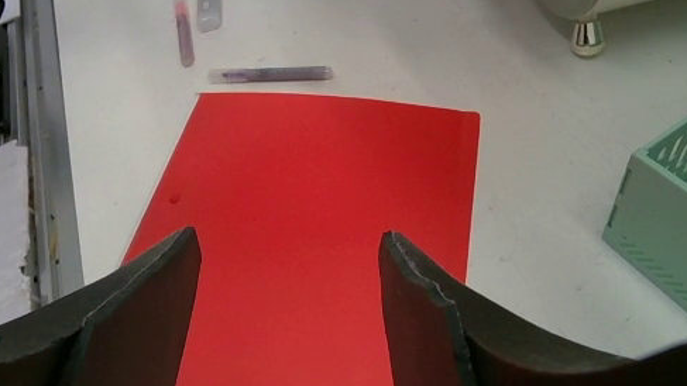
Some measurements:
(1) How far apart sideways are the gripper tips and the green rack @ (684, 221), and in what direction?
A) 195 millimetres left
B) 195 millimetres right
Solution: B
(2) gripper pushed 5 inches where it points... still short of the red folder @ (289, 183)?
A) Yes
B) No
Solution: A
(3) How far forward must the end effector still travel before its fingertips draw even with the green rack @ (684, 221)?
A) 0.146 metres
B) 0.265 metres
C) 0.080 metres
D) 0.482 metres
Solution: C
